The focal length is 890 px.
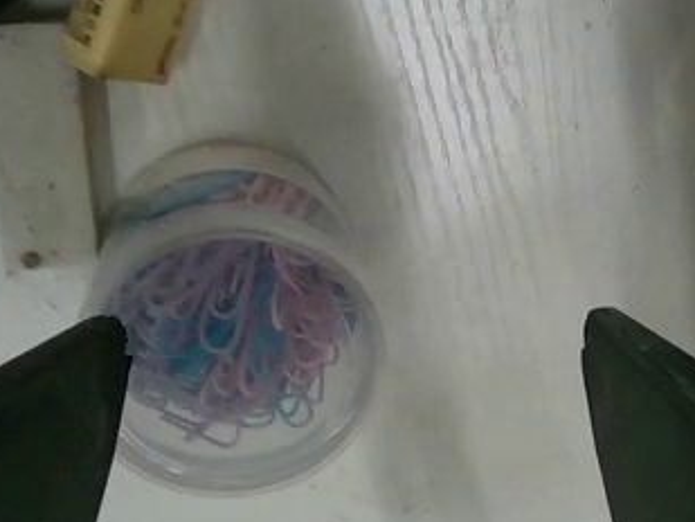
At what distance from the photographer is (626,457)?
125 mm

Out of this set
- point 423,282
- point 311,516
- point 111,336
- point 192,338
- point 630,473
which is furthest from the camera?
point 311,516

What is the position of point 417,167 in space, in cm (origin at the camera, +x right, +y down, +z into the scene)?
(1.7, -2.3, 21.5)

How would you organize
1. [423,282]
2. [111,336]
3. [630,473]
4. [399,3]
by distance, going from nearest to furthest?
[630,473], [111,336], [399,3], [423,282]

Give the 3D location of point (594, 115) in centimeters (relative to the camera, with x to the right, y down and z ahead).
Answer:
(6.1, -3.6, 21.6)

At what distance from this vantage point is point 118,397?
0.487 ft

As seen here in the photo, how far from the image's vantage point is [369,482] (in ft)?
0.825

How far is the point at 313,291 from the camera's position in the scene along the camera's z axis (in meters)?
0.175

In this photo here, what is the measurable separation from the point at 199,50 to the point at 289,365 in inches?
2.86

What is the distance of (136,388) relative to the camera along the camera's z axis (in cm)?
17.7

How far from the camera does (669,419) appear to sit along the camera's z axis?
104 millimetres

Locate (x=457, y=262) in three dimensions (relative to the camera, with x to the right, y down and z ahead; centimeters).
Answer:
(2.8, 0.0, 22.7)

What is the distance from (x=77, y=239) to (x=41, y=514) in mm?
95

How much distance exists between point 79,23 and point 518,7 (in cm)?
9.7

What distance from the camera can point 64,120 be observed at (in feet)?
0.623

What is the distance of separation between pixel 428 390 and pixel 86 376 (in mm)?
125

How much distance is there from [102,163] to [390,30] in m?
0.072

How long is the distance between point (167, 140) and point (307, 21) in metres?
0.042

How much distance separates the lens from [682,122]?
0.719 feet

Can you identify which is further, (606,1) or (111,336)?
(606,1)

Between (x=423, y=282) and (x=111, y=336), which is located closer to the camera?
(x=111, y=336)

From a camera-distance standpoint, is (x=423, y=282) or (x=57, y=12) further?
(x=423, y=282)

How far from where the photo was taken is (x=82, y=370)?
13.1 cm
